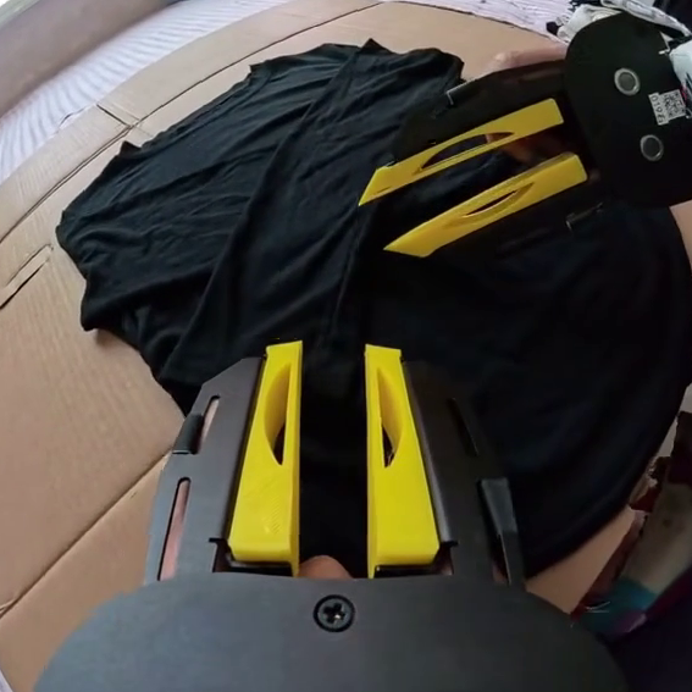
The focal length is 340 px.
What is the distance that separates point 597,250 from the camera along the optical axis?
0.324 metres

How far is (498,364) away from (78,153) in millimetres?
944

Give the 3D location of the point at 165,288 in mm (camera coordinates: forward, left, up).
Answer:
(345, 200, 65)

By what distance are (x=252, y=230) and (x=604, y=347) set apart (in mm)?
392

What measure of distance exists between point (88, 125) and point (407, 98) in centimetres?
83.1

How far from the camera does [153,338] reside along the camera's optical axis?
318mm

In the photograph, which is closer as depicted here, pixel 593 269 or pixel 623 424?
pixel 623 424

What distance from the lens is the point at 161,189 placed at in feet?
1.433

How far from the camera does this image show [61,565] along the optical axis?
0.235 meters

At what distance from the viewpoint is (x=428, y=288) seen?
12.85 inches

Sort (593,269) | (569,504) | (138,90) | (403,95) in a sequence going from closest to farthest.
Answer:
1. (569,504)
2. (593,269)
3. (403,95)
4. (138,90)

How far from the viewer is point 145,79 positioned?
0.700 metres

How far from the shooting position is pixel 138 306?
0.338 meters

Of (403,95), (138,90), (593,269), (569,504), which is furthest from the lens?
(138,90)

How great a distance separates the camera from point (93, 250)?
1.263 feet

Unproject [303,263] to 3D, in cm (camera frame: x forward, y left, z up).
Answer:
(33.6, 4.2, 8.4)

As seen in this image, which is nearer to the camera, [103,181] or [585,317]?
[585,317]

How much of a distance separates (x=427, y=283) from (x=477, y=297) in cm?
5.1

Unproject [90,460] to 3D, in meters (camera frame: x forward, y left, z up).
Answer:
(0.285, 0.266, -0.121)

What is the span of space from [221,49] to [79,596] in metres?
1.212

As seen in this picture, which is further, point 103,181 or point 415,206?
point 103,181

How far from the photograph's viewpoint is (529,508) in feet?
0.779

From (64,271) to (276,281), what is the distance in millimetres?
376
